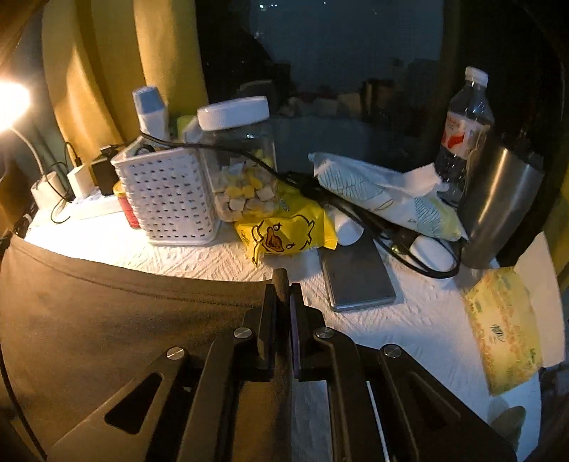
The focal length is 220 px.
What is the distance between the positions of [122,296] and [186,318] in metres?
0.065

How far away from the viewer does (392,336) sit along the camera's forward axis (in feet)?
0.489

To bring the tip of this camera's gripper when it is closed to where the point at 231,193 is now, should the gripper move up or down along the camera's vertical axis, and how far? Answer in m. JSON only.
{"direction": "up", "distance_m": 0.072}

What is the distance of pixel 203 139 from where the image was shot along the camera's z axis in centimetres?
16.0

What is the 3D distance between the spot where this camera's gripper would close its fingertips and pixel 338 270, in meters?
0.085

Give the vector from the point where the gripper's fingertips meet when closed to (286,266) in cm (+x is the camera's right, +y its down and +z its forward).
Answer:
(0.4, -0.4, 7.9)

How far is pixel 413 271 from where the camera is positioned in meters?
0.192

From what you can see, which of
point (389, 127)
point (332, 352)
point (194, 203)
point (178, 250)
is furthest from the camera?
point (389, 127)

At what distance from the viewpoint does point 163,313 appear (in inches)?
5.15

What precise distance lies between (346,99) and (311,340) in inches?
16.88

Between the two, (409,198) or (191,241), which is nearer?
(409,198)

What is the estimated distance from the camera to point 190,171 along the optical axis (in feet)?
0.574

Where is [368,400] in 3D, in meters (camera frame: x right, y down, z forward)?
(0.022, 0.043, 0.041)

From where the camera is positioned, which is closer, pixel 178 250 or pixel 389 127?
pixel 178 250

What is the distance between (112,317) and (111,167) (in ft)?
0.783

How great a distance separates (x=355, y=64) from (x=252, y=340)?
0.456m

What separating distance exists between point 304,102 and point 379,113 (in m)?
0.162

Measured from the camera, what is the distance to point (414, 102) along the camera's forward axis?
13.66 inches

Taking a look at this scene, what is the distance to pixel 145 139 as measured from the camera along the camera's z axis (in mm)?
180

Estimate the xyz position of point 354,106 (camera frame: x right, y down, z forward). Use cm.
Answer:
(14.4, -25.1, 36.9)

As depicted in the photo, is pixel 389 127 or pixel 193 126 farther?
pixel 389 127

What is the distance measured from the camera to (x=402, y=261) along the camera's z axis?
0.197 m

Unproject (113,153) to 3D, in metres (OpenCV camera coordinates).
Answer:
(-0.252, -0.118, 0.242)

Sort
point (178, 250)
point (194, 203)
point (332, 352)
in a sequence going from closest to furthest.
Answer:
1. point (332, 352)
2. point (194, 203)
3. point (178, 250)

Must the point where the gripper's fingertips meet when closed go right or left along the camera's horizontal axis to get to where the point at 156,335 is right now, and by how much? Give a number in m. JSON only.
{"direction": "left", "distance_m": 0.088}

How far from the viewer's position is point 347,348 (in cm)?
6.5

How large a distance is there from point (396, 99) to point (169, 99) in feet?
1.386
